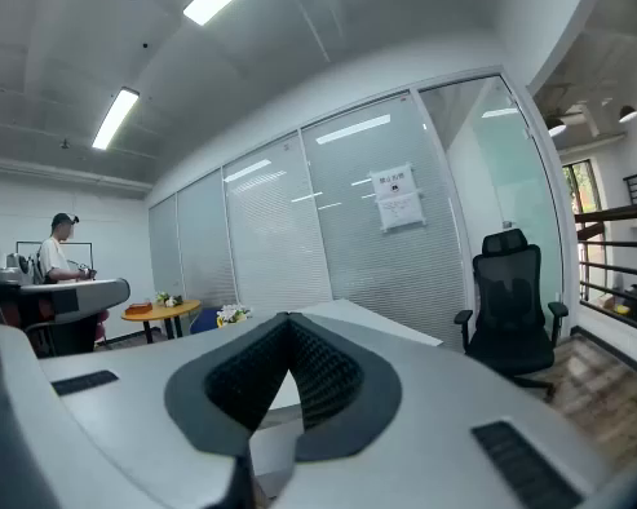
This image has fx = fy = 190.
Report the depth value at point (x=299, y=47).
It's 1606 mm away.

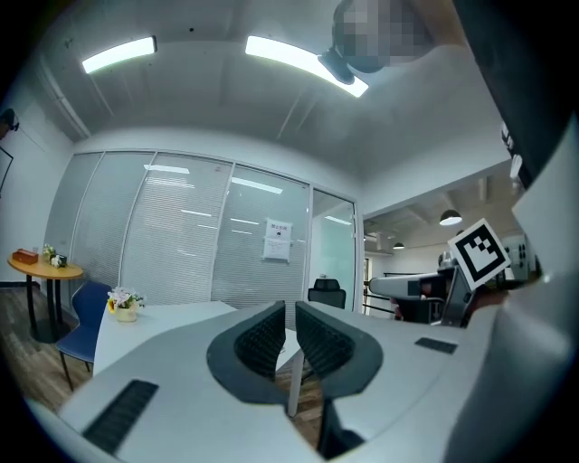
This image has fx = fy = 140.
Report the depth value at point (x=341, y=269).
It's 2162 mm away.

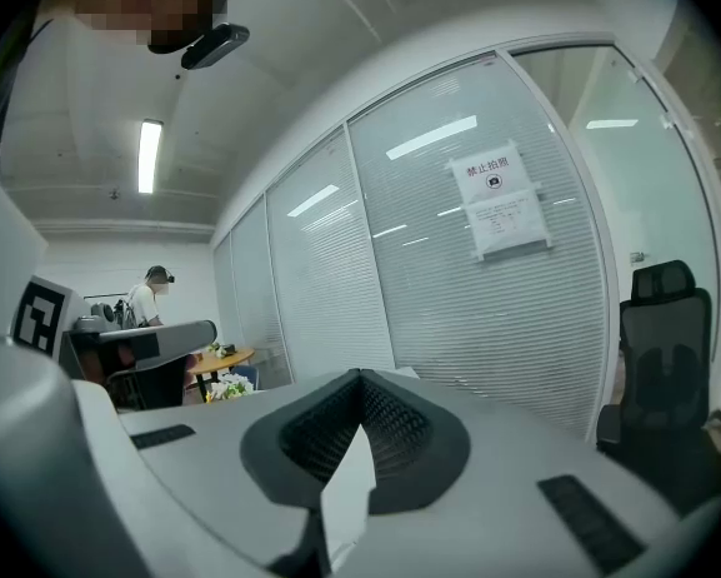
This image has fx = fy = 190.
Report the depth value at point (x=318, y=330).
It's 1495 mm away.

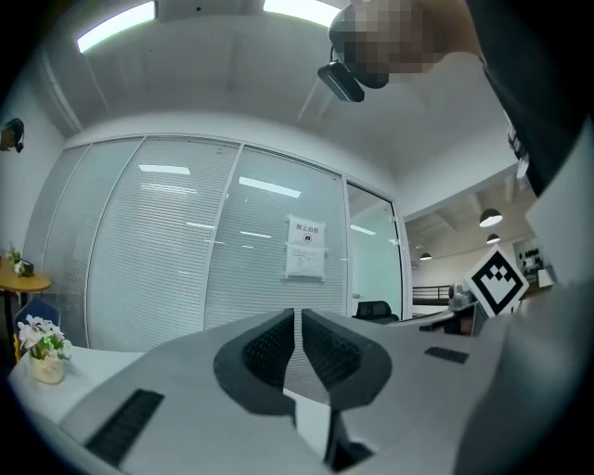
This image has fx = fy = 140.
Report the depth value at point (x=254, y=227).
It's 1061 mm away.

